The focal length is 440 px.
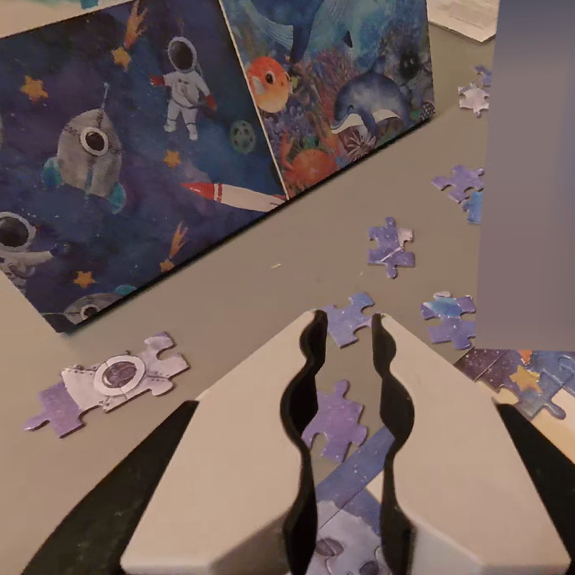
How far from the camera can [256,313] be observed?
24.2cm

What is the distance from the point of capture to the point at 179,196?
0.255 meters

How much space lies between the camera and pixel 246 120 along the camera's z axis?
0.267m

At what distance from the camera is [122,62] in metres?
0.228

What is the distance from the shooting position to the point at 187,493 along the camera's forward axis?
0.240 ft

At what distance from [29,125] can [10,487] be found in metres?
0.149

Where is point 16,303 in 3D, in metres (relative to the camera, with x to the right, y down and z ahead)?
(-0.138, 0.013, 0.257)

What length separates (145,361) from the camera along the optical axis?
0.225 m

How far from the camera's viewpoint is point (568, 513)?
0.196 feet

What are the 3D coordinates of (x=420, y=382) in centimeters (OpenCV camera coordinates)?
(3.1, 2.3, 9.6)

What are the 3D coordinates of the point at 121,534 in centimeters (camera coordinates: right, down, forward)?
(-2.5, 3.9, 6.7)

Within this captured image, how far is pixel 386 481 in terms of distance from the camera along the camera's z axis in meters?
0.078

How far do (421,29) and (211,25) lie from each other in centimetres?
15.6

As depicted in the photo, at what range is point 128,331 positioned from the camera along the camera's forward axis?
0.239m
